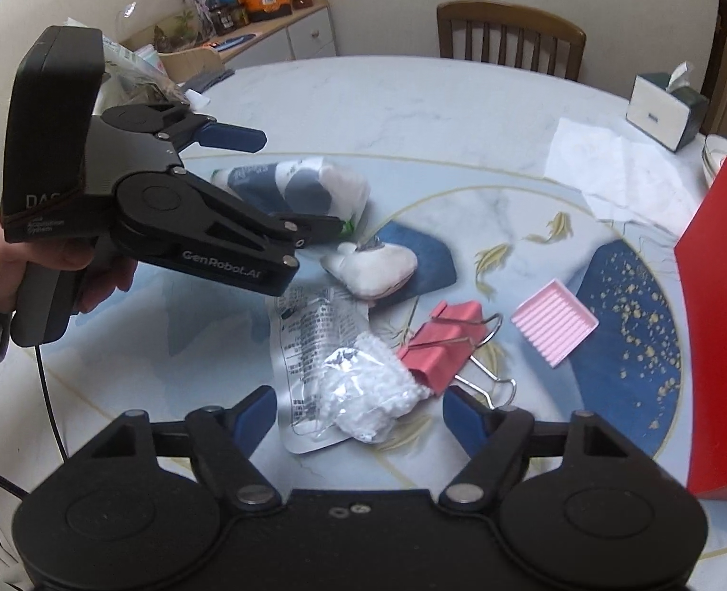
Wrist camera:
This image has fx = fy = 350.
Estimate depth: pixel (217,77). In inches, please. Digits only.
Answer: 21.1
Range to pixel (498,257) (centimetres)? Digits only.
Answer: 23.2
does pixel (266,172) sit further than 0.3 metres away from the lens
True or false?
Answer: false
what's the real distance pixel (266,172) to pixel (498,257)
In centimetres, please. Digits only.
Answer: 16.4
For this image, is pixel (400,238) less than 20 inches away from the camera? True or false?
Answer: true
